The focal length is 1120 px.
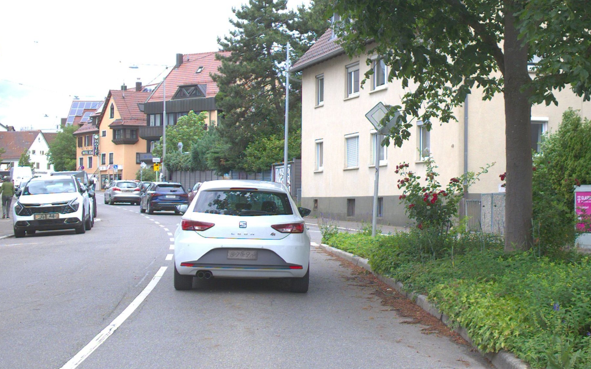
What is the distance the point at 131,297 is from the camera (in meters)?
13.4

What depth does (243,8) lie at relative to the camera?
58.4 metres

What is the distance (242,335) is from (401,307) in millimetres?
3383

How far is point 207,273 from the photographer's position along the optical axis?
13305 mm

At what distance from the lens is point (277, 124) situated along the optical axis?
58.3m

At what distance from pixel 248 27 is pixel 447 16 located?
138ft

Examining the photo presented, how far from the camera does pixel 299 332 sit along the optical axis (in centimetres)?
1059

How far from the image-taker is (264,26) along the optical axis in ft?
190

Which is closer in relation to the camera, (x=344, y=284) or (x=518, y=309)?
(x=518, y=309)

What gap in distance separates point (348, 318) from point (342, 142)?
35400 mm

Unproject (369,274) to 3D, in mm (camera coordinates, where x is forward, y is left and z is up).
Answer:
(17225, -1144, -1381)

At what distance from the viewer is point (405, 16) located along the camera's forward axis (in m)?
14.7

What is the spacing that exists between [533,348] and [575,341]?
1.00 feet

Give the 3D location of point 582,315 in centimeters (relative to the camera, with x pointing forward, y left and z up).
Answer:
(803, -206, -94)

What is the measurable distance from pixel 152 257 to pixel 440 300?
891 cm

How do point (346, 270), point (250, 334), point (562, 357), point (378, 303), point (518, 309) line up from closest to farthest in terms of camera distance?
point (562, 357)
point (518, 309)
point (250, 334)
point (378, 303)
point (346, 270)

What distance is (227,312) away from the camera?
12073 millimetres

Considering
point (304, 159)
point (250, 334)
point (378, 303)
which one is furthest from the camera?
point (304, 159)

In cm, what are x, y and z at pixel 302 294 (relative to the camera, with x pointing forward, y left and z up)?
(1402, -9, -137)

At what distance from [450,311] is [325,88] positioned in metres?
38.6

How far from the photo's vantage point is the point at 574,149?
1130 inches

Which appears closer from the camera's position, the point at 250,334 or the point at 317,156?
the point at 250,334

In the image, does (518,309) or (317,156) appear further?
(317,156)
